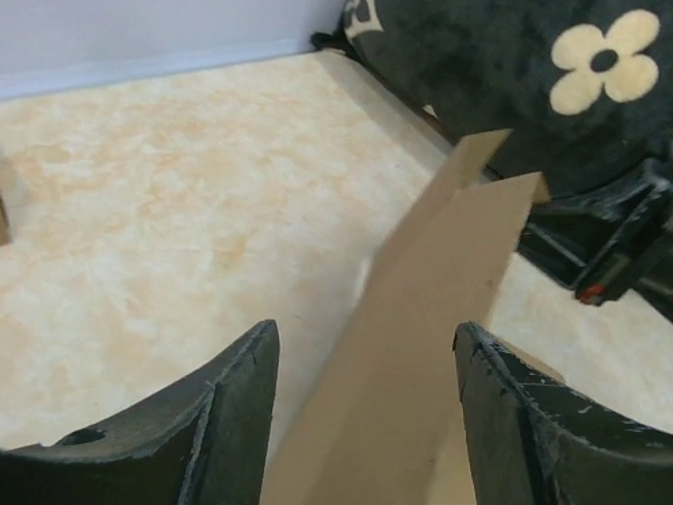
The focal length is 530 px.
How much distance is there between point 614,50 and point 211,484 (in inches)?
22.87

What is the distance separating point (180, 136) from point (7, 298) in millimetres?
244

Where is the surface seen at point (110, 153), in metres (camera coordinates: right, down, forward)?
(-0.227, -0.099, 0.548)

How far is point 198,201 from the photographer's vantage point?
54.4cm

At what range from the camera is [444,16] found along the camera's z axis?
1.968 feet

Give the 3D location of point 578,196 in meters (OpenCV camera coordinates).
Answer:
(0.156, -0.036, 0.331)

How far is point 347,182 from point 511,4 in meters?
0.260

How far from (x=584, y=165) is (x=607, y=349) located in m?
0.213

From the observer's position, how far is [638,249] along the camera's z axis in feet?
1.003

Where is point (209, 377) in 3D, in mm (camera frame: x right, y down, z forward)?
(-25, 25, 105)

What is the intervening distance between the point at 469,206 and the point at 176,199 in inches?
12.53

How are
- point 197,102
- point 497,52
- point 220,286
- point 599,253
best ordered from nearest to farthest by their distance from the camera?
point 599,253 < point 220,286 < point 497,52 < point 197,102

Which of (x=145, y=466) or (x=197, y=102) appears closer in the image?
(x=145, y=466)

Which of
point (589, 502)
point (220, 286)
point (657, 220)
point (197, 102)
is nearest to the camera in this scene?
point (589, 502)

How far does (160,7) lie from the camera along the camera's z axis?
1.978 ft

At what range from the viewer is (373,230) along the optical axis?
0.589 m

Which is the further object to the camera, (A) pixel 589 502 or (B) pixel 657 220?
(B) pixel 657 220

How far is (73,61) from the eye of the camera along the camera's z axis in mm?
594

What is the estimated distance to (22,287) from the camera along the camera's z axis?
0.442 m

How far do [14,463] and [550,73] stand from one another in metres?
0.601

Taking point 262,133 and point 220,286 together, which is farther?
point 262,133

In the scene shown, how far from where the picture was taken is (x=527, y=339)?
56.3 cm

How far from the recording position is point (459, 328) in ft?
0.480
